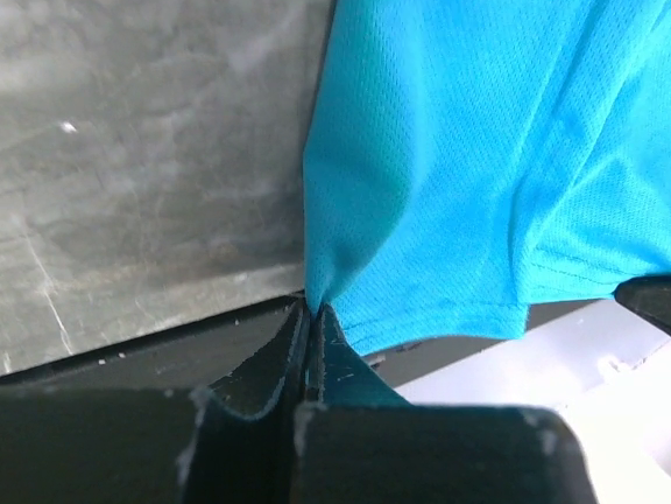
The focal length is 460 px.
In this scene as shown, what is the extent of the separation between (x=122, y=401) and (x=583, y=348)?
533mm

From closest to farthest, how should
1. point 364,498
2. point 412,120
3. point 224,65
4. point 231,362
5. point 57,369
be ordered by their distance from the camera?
point 364,498 < point 224,65 < point 412,120 < point 57,369 < point 231,362

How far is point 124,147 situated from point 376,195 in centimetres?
6.7

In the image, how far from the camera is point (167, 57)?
96 millimetres

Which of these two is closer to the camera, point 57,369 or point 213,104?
point 213,104

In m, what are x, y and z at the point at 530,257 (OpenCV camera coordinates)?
(0.079, 0.002, 0.184)

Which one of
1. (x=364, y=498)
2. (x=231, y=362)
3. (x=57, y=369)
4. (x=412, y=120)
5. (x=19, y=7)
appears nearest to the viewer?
(x=364, y=498)

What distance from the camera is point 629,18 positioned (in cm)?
13.2

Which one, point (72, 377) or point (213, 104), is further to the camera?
point (72, 377)

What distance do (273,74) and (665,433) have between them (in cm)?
112.0

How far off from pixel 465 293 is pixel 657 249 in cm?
9.2

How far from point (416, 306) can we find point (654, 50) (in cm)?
11.6

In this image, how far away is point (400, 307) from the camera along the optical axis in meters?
0.17

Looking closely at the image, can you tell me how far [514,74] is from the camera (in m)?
0.14

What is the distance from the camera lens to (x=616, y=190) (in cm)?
17.7

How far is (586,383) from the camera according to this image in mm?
692

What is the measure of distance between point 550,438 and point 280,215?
0.12 metres

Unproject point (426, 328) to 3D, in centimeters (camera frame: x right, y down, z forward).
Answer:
(3.6, 3.0, 18.1)

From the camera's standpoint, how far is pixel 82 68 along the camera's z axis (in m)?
0.09

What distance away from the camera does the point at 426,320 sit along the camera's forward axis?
179 millimetres

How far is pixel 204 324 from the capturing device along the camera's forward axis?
16.7 cm

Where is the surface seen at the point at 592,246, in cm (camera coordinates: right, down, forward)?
(11.1, -0.2, 19.7)
